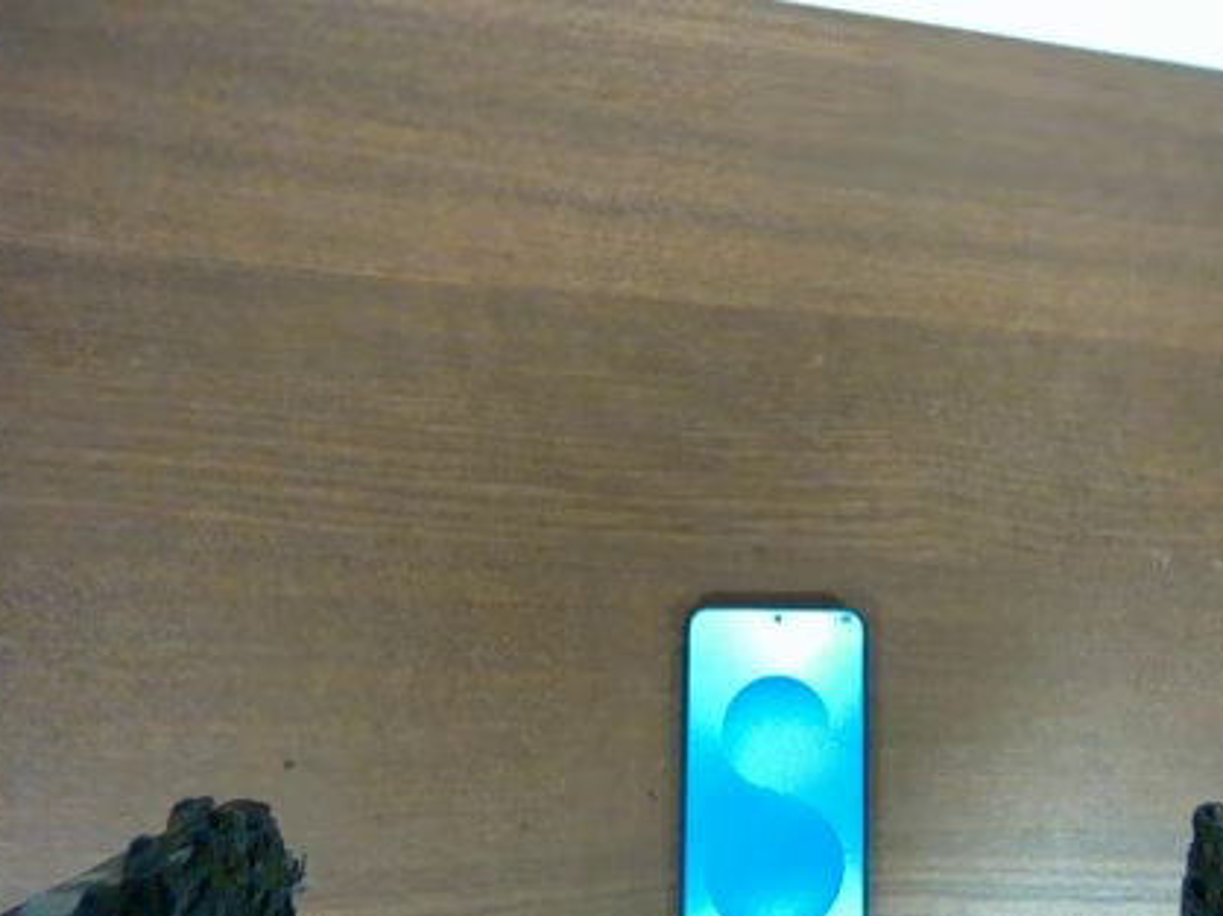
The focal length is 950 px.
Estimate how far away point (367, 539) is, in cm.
36.7
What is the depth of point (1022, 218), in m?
0.45
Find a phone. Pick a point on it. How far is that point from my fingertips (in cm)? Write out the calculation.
Where the fingertips would meet: pixel (744, 865), depth ≈ 9.5 cm
Phone: pixel (773, 803), depth ≈ 37.7 cm
Forward = object depth - fingertip depth = 37.7 - 9.5 = 28.2 cm
Right of the fingertips ≈ 0.9 cm
Down from the fingertips ≈ 7.5 cm
Total distance = √(forward² + right² + down²) = √(28.2² + 0.9² + 7.5²) = 29.2 cm
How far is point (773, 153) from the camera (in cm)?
42.3
